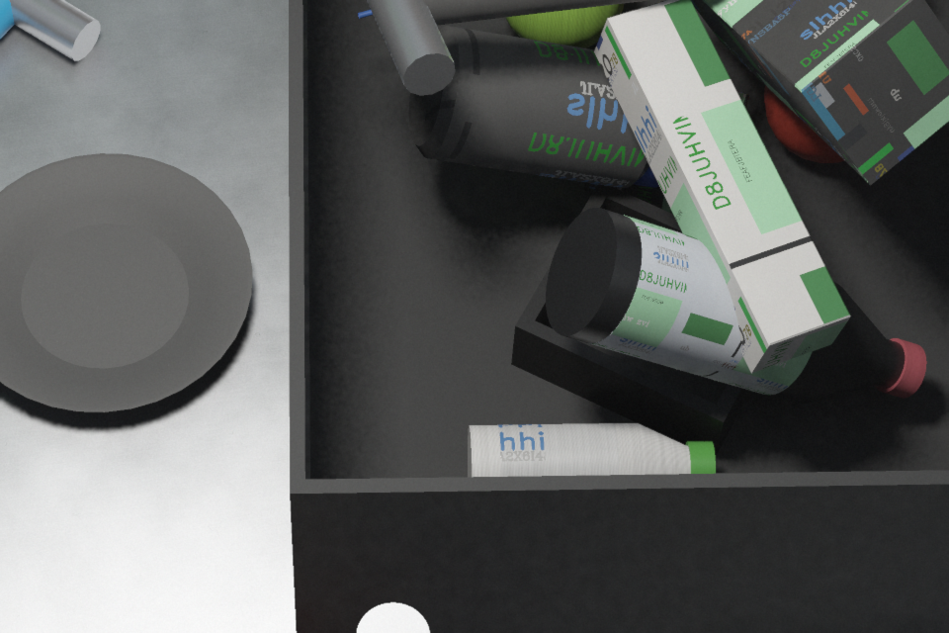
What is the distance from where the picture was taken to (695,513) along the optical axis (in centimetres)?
128.7

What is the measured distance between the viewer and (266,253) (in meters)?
1.570

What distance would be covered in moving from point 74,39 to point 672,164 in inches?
15.11

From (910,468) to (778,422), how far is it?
0.075m

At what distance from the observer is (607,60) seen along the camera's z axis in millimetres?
1470

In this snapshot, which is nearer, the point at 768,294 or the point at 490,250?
the point at 768,294

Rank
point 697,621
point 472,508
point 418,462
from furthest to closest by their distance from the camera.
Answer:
point 418,462 → point 697,621 → point 472,508

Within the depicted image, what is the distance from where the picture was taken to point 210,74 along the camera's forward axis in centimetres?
162.8

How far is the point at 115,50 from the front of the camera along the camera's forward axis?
1.633 meters

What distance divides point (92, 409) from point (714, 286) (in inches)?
13.45

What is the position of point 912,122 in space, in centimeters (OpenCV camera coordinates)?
(22.0, -9.8, 140.4)

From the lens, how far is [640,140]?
1.464 metres

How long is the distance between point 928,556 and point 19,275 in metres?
0.534

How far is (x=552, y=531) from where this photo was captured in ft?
4.259

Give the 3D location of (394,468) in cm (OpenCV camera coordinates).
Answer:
(-4.3, 8.2, 150.3)

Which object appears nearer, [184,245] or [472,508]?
[472,508]

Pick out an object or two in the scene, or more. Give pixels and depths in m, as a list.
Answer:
- box (721,179): 1.423 m
- jar (528,113): 1.481 m

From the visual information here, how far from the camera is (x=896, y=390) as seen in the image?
58.82 inches
